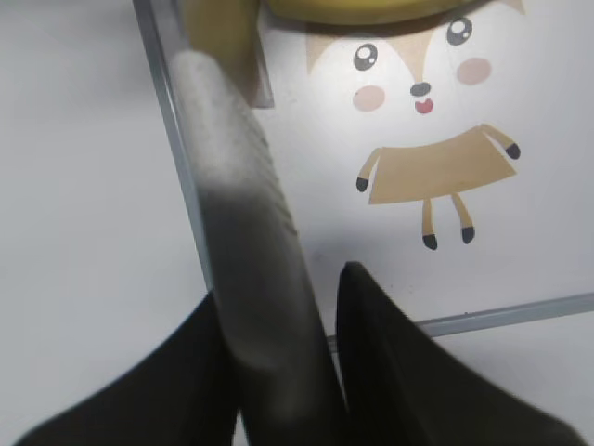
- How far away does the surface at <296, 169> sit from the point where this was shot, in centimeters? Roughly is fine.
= 21
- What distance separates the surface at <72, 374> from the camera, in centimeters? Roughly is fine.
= 24
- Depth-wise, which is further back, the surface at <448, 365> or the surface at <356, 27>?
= surface at <356, 27>
